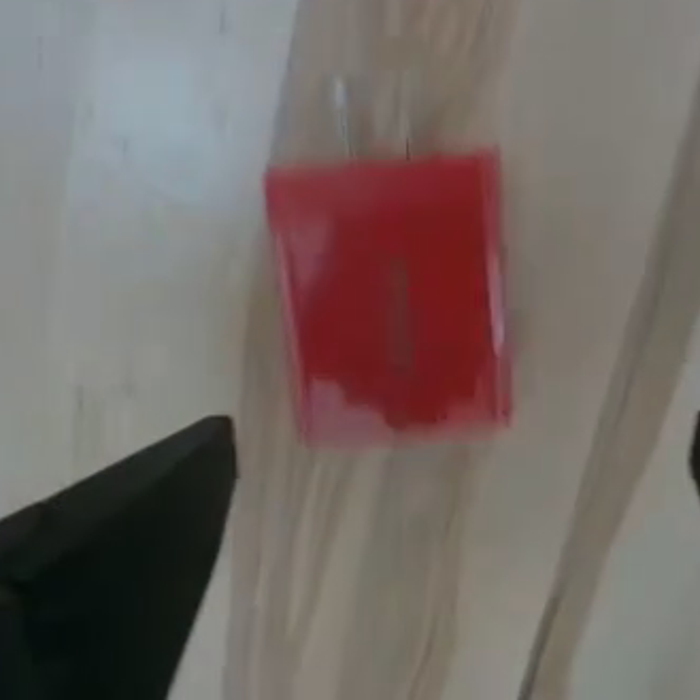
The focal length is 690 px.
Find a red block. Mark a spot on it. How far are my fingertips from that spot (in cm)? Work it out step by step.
Where the fingertips would meet: pixel (474, 444), depth ≈ 11.0 cm
Red block: pixel (386, 224), depth ≈ 13.1 cm
Forward = object depth − fingertip depth = 13.1 − 11.0 = 2.1 cm
Right of the fingertips ≈ -1.5 cm
Down from the fingertips ≈ -3.8 cm
Distance = √(forward² + right² + down²) = √(2.1² + (-1.5)² + (-3.8)²) = 4.6 cm
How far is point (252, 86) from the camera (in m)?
0.15
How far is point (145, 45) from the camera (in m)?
0.15
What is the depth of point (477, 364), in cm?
13.8
